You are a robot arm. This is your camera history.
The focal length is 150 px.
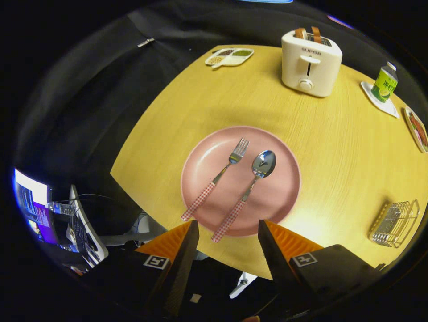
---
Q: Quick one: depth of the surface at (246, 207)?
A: It's about 9.3 inches away.
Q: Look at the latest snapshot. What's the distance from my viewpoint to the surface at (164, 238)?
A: 4.0 inches.
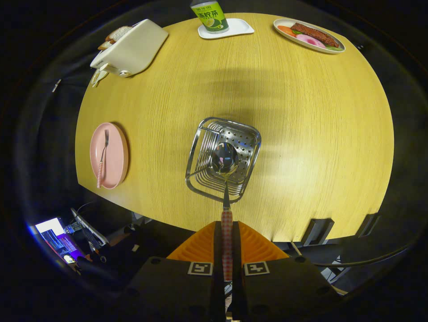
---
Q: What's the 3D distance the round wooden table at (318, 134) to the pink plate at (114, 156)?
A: Around 19.6 inches, point to point.
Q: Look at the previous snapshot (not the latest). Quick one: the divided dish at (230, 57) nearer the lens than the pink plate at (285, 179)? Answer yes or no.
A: no
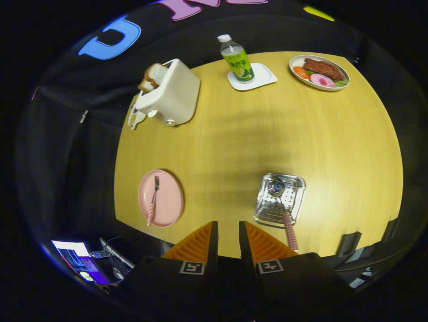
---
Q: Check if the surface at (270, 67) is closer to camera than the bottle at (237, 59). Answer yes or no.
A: no
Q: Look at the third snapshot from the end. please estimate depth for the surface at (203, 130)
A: Depth: 12.9 inches.
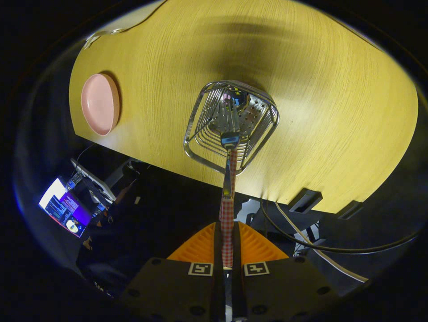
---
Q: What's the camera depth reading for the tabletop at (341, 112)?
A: Looks like 5.6 inches.
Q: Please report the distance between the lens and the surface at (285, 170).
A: Depth: 9.7 inches.
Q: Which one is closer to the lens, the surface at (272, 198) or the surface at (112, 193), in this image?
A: The surface at (272, 198) is nearer.
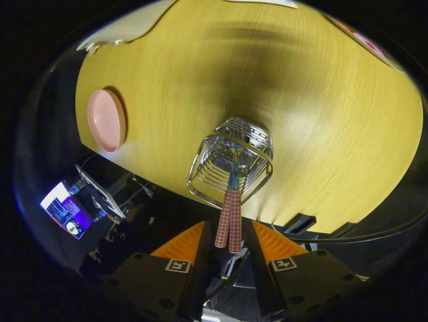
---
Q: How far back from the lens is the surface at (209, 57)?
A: The depth is 6.5 inches.
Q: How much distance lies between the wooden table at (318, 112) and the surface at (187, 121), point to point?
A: 8.2 inches
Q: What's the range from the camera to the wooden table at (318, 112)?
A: Somewhere near 5.9 inches.
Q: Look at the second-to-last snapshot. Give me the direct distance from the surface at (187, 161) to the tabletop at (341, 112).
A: Straight line: 12.4 inches.
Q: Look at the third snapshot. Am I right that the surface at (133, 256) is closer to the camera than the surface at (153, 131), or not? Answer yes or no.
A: no
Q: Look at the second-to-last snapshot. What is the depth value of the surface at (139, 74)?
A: The depth is 8.3 inches.
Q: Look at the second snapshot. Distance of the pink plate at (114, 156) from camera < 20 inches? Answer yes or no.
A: yes
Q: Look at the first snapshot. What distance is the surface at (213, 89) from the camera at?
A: 14.7 inches or so.
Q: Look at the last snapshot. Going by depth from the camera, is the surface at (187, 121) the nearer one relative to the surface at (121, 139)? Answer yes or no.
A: yes
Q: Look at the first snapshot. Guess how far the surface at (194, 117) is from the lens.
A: 13.9 inches or so.
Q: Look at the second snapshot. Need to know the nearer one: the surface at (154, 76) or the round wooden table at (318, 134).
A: Should be the round wooden table at (318, 134).
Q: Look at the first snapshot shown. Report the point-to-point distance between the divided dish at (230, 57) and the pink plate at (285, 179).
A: Straight line: 19.9 inches.
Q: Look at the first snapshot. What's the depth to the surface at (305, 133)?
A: Looks like 9.6 inches.
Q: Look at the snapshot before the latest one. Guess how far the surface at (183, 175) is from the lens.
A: It's 13.9 inches away.
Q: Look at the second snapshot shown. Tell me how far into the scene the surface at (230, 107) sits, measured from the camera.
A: It's roughly 9.7 inches from the lens.
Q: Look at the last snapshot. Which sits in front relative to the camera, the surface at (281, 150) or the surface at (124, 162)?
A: the surface at (281, 150)
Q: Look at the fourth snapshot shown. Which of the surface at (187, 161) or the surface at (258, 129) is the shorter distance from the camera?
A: The surface at (258, 129), it seems.
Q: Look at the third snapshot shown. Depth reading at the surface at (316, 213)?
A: 9.7 inches or so.
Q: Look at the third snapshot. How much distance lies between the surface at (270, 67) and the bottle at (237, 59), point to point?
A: Approximately 6.4 inches.
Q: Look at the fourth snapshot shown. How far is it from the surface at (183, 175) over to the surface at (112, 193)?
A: Estimated: 28.5 inches.
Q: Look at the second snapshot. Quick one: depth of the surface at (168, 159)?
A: Roughly 11.8 inches from the viewpoint.
